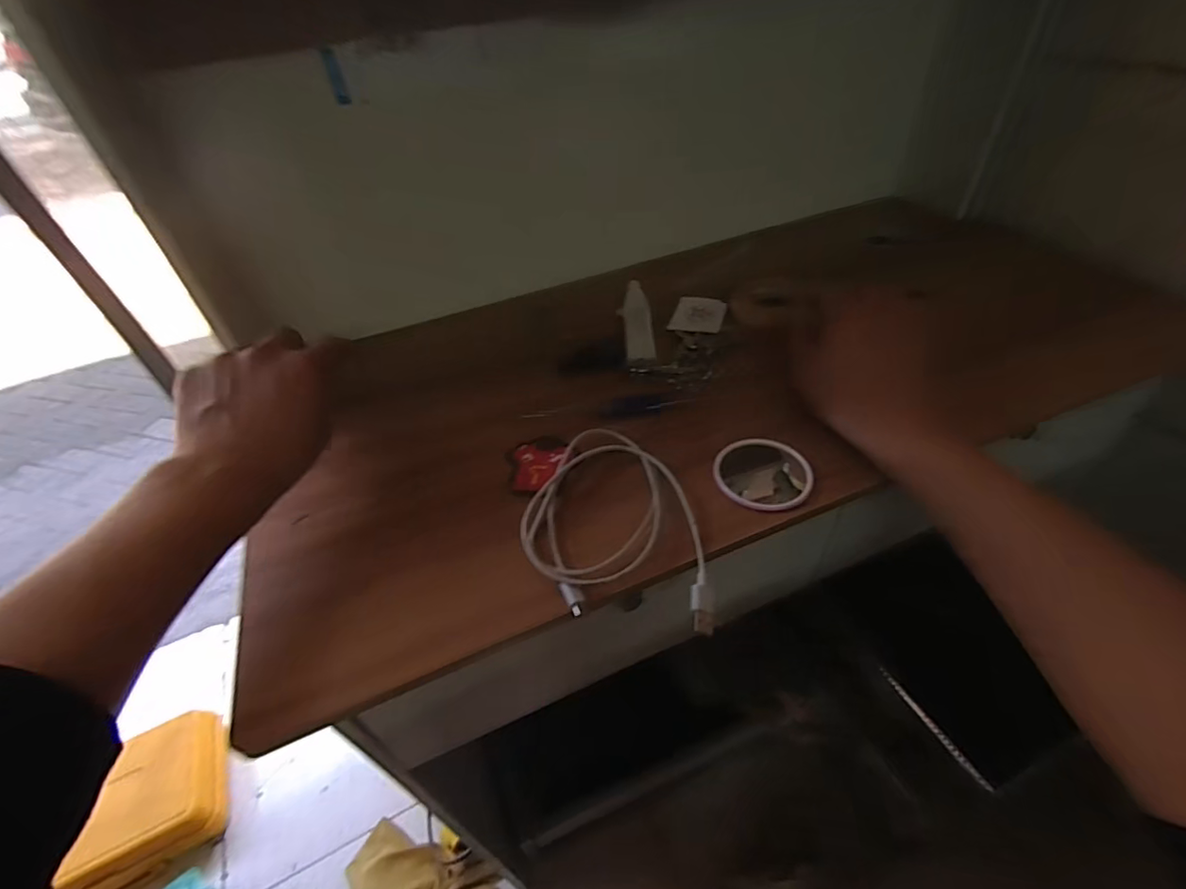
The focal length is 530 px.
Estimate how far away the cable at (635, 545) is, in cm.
34.8
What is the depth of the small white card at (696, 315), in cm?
52.1
